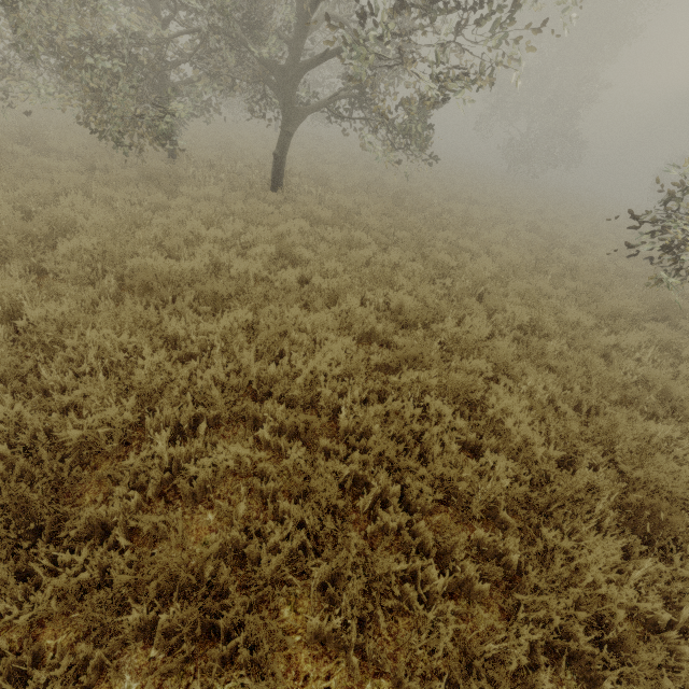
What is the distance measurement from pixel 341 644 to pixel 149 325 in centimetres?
375

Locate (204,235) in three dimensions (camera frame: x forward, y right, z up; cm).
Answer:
(713, -291, 226)

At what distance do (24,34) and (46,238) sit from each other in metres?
4.57

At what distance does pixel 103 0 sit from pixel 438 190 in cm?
1537

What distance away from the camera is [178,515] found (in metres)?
2.80

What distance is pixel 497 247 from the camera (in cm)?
1057

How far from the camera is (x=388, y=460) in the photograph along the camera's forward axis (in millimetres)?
3654

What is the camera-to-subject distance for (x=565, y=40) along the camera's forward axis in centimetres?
2842

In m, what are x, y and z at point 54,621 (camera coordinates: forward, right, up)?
(2.32, -1.95, -1.87)

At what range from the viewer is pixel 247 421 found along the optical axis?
3928 mm

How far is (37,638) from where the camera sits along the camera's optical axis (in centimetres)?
230

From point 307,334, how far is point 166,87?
10764mm

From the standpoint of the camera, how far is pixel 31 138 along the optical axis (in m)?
10.3

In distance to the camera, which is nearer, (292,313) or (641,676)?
(641,676)

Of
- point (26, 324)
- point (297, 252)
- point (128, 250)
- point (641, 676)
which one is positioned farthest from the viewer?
point (297, 252)

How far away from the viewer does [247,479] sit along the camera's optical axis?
350cm

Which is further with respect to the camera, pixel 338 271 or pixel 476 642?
pixel 338 271

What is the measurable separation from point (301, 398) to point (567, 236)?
1683 centimetres

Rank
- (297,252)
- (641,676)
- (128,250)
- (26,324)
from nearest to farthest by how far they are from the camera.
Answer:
(641,676)
(26,324)
(128,250)
(297,252)

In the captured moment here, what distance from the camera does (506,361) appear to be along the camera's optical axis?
5379mm

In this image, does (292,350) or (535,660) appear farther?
(292,350)
